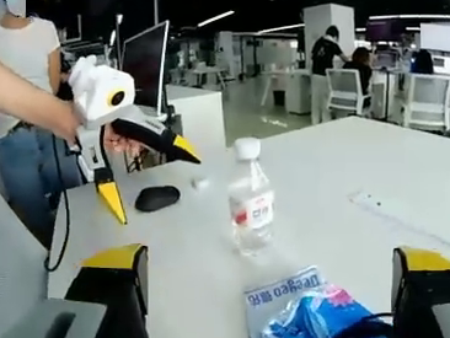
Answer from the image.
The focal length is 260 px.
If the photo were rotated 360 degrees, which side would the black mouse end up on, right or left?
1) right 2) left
2

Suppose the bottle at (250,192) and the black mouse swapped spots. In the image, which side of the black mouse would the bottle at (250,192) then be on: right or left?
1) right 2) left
2

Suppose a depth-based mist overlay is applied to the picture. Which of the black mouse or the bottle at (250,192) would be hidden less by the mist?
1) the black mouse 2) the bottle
2

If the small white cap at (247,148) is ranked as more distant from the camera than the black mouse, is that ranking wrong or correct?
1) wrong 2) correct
1

